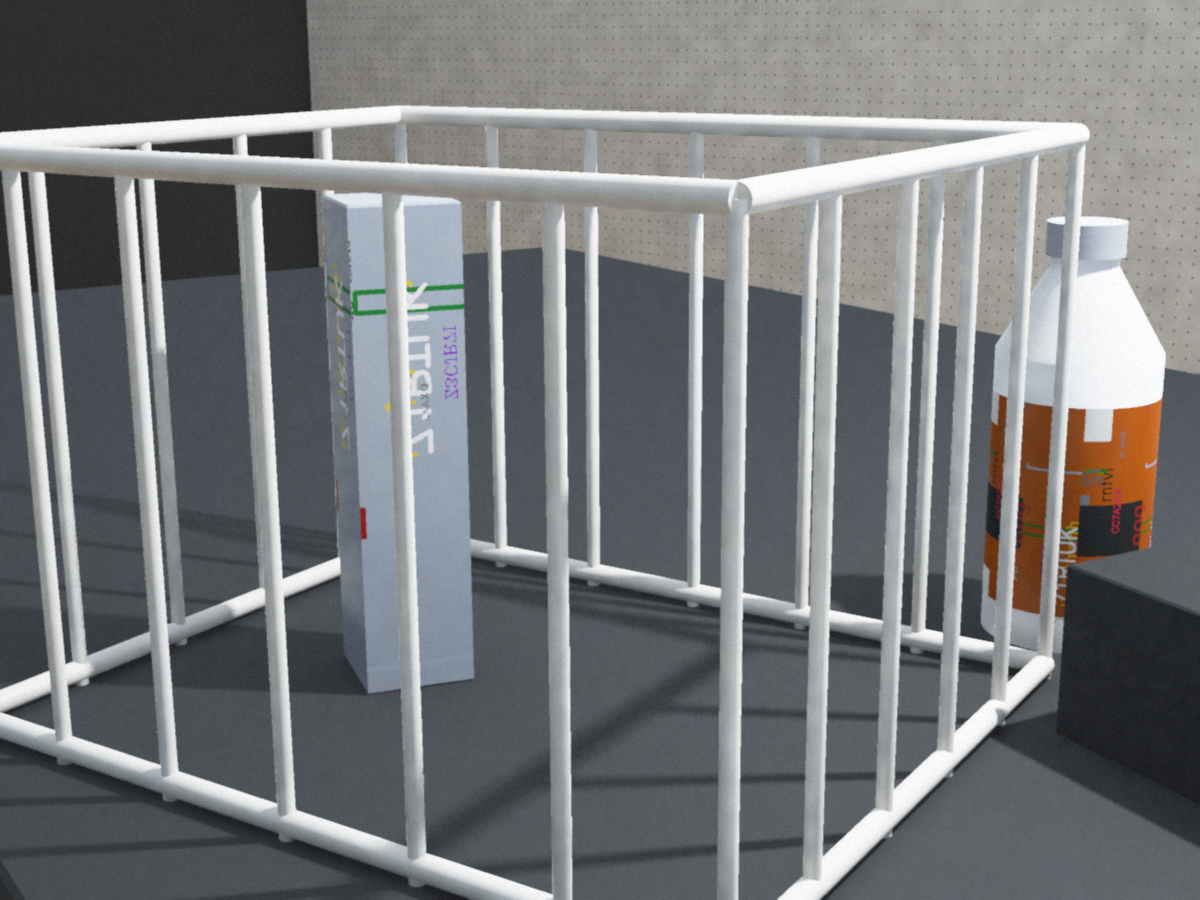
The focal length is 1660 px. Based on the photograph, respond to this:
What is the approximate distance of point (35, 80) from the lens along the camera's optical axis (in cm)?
384.0

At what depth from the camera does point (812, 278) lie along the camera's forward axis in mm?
642

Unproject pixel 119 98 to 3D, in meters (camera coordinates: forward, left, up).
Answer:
(4.027, 1.166, 0.853)

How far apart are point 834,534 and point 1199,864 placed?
332mm

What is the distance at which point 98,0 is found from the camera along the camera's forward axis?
3.941 meters

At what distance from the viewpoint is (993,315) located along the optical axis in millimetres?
3413

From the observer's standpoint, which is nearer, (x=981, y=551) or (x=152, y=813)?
(x=152, y=813)

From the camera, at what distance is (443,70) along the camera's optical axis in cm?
419.7

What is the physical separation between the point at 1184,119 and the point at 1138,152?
0.104 meters

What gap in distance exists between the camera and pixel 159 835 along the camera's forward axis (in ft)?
1.667

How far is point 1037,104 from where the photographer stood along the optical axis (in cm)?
326.6

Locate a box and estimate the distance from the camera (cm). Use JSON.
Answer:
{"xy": [372, 436], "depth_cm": 59.1}

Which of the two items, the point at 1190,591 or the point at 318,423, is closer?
the point at 1190,591

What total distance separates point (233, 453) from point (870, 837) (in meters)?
0.569

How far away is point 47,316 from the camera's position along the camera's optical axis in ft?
1.934

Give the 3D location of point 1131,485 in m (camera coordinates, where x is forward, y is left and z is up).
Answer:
(0.635, -0.203, -0.014)

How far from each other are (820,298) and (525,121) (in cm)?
30.5

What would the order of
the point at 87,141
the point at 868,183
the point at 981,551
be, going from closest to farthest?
the point at 868,183
the point at 87,141
the point at 981,551
